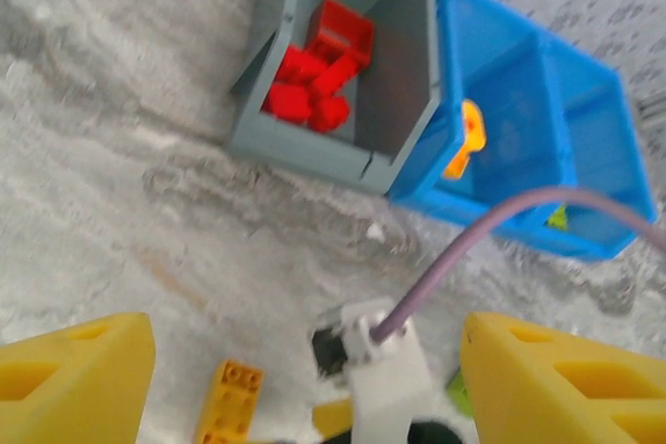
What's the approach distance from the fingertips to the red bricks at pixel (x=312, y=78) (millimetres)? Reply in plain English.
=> The approach depth from the fingertips to the red bricks at pixel (x=312, y=78) is about 367 millimetres.
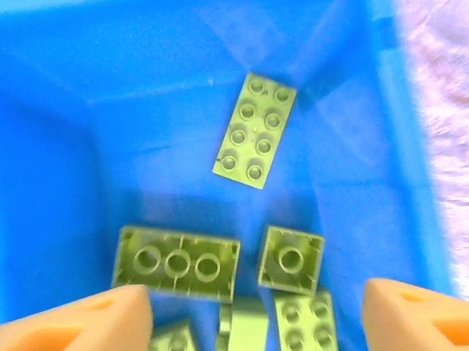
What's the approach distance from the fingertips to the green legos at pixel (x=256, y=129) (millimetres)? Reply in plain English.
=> The approach depth from the fingertips to the green legos at pixel (x=256, y=129) is about 137 millimetres.
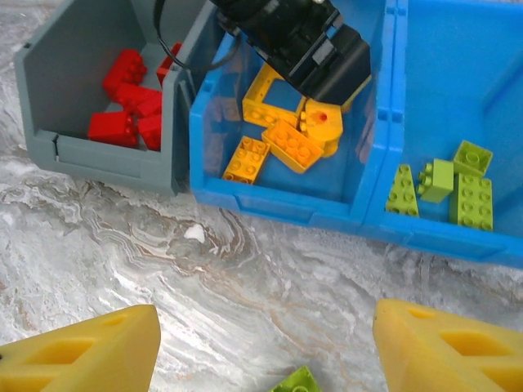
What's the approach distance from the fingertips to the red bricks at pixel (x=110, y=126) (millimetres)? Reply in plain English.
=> The approach depth from the fingertips to the red bricks at pixel (x=110, y=126) is about 273 millimetres.
